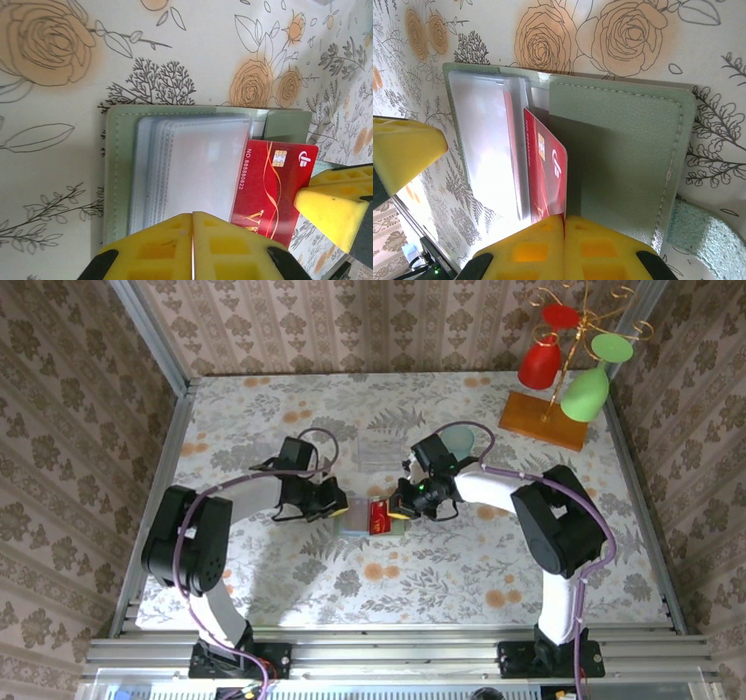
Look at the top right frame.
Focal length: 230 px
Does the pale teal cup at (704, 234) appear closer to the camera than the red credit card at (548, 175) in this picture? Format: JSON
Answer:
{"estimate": true}
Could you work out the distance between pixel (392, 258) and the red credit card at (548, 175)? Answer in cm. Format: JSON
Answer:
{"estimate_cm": 75.3}
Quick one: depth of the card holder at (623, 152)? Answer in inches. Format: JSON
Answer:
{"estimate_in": 3.4}
